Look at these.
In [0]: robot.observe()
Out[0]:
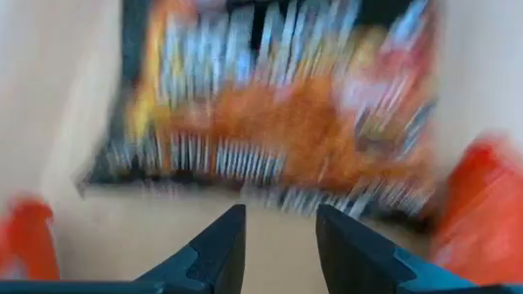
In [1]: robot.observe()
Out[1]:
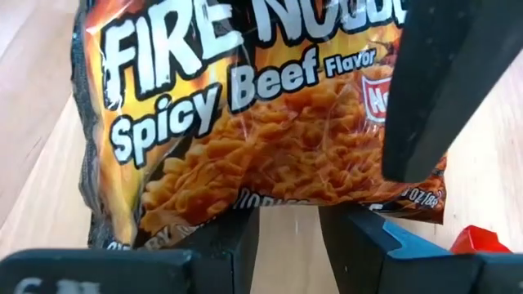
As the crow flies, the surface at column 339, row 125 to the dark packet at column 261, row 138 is 0.02 m.
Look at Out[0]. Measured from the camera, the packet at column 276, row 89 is 0.12 m away.
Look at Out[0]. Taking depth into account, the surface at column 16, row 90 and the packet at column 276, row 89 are 0.13 m apart.
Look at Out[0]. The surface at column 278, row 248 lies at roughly 0.14 m from the camera.
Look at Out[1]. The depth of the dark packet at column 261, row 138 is 0.07 m.
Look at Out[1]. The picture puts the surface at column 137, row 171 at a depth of 0.07 m.
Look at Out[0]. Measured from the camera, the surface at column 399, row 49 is 0.13 m away.
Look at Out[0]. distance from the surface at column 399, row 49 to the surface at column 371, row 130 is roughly 0.03 m
